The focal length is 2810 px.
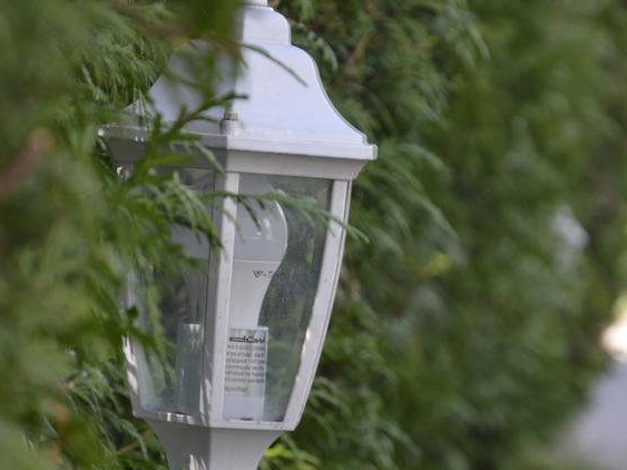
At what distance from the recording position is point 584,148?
13.7 m

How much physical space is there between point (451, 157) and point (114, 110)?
6836 millimetres

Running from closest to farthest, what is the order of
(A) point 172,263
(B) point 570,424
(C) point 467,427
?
(A) point 172,263 → (C) point 467,427 → (B) point 570,424

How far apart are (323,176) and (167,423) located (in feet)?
1.51

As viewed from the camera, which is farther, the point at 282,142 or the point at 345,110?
the point at 345,110

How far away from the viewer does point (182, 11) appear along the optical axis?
2697 mm

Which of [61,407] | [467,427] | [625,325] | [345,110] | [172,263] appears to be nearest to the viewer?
[61,407]

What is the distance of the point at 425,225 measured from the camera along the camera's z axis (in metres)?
8.79

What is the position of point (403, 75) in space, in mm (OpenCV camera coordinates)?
(214, -379, 6671)

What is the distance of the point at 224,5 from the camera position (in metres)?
2.60

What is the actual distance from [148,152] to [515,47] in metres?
7.47

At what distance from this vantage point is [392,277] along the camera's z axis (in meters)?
8.83

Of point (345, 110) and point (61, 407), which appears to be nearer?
point (61, 407)

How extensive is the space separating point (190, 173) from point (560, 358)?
1004 cm

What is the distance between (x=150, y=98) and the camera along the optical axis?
357cm

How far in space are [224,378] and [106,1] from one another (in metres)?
1.54

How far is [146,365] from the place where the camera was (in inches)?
167

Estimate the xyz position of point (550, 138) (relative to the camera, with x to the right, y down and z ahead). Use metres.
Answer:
(1.00, -0.41, 11.91)

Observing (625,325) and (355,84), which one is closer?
(355,84)

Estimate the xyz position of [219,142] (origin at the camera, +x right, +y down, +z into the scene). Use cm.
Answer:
(-13, -13, 393)

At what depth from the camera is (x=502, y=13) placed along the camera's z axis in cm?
1003

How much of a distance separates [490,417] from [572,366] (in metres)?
4.14

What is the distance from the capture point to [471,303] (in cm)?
1082
